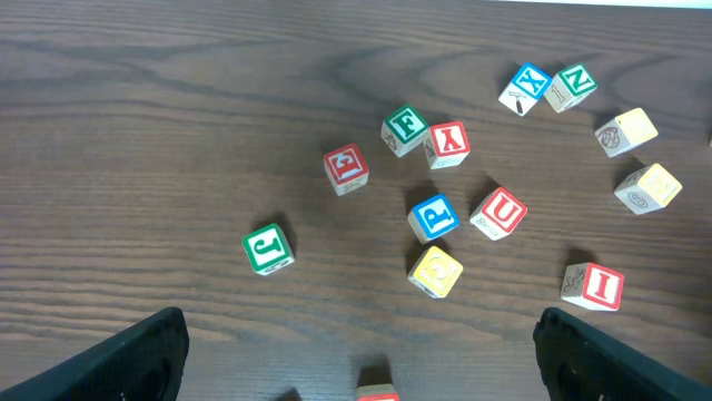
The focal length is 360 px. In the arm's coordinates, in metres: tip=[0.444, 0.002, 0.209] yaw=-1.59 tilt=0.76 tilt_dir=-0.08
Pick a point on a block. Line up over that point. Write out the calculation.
Block: pixel (592, 289)
Spot straight below the gripper: (342, 318)
Gap right in the image ≈ 0.197 m
Gap up in the image ≈ 0.023 m
Image right, in the arm's axes = (cos(yaw), sin(yaw)) = (cos(-1.59), sin(-1.59)) = (-0.019, -1.000)
Image up, in the arm's axes = (-sin(yaw), cos(yaw)) = (1.000, -0.019)
Move = gap right · image right + gap up · image up = 0.197 · (-0.019, -1.000) + 0.023 · (1.000, -0.019) = (0.019, -0.197) m
New position = tip + move = (0.444, 0.002) + (0.019, -0.197) = (0.463, -0.195) m
Length of the move = √(0.019² + (-0.197)²) = 0.198 m
Lined up already (within 0.02 m)? 0.198 ≥ 0.02, so no
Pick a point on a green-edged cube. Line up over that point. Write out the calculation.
Green-edged cube: pixel (268, 250)
Spot straight below the gripper: (342, 318)
Gap right in the image ≈ -0.059 m
Gap up in the image ≈ 0.051 m
Image right, in the arm's axes = (cos(yaw), sin(yaw)) = (cos(-1.59), sin(-1.59)) = (-0.019, -1.000)
Image up, in the arm's axes = (-sin(yaw), cos(yaw)) = (1.000, -0.019)
Move = gap right · image right + gap up · image up = -0.059 · (-0.019, -1.000) + 0.051 · (1.000, -0.019) = (0.052, 0.058) m
New position = tip + move = (0.444, 0.002) + (0.052, 0.058) = (0.496, 0.060) m
Length of the move = √(0.052² + 0.058²) = 0.078 m
Lined up already (within 0.02 m)? 0.078 ≥ 0.02, so no
